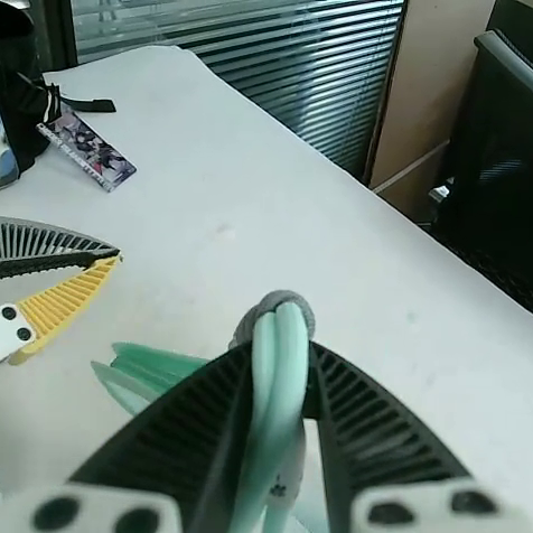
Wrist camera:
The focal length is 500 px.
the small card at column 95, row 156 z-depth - 56.3 cm.
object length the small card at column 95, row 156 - 9.5 cm.
